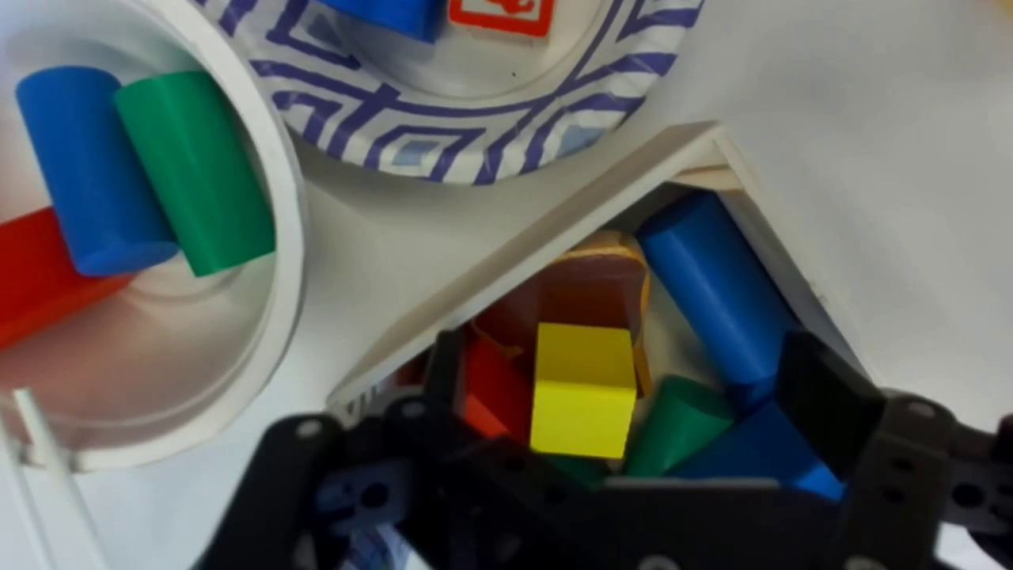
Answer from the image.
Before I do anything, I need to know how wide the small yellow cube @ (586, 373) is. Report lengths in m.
about 0.029 m

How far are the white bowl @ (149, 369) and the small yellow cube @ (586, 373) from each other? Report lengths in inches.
about 6.1 in

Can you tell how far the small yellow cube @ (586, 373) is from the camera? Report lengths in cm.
about 17.3 cm

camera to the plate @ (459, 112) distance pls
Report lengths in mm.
about 195 mm

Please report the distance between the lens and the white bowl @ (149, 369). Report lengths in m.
about 0.206 m

